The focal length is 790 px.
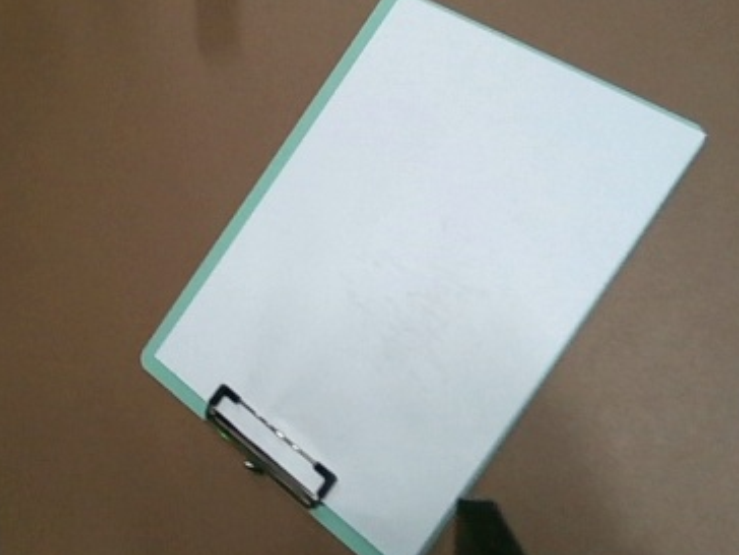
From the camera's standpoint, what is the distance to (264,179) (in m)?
0.525

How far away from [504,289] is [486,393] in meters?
0.060

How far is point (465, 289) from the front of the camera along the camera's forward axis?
0.474 meters

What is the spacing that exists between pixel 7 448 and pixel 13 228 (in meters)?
0.164

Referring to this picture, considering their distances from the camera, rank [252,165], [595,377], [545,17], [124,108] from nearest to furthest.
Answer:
[595,377], [545,17], [252,165], [124,108]

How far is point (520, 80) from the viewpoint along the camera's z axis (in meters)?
0.491

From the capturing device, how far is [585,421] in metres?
0.445

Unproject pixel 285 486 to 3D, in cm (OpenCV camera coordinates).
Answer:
(-5.2, 12.6, 47.9)

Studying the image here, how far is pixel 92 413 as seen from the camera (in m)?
0.529

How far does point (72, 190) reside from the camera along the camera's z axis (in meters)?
0.570

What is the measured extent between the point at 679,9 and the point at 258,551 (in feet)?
1.340

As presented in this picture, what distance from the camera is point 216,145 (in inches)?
21.38

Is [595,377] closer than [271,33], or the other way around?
[595,377]

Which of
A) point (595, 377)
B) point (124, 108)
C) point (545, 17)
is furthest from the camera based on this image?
point (124, 108)

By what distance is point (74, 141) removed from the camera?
579mm

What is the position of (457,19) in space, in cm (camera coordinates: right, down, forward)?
(5.7, -16.8, 51.0)

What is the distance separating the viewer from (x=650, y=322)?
44.6 centimetres

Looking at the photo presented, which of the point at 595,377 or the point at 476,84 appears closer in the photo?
the point at 595,377

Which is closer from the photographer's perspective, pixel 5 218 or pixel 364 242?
pixel 364 242

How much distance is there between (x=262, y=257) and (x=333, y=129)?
9.7cm

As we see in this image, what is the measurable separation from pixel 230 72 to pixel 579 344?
0.984 ft

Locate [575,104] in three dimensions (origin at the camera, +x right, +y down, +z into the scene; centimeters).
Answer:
(12.2, -10.3, 47.8)

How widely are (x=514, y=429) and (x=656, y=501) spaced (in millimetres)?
78
